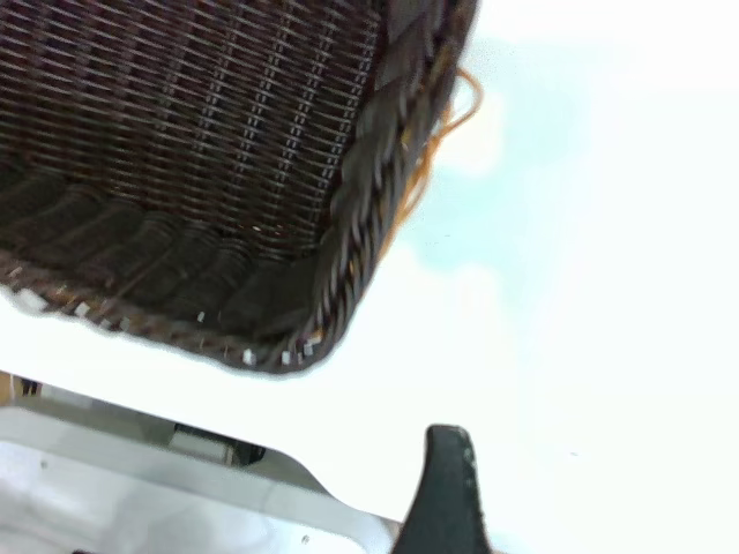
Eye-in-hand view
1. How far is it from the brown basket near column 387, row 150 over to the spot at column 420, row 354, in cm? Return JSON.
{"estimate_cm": 19.8}
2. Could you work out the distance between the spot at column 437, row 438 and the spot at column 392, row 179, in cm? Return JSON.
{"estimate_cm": 17.6}
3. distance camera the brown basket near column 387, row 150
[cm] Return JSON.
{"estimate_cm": 27.9}
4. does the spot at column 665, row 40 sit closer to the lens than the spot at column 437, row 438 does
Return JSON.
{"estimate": false}
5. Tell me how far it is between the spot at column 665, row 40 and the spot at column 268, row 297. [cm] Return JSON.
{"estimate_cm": 25.4}
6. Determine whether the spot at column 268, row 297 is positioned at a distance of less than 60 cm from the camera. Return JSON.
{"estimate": true}
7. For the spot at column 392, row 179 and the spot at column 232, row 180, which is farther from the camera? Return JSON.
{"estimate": "spot at column 232, row 180"}
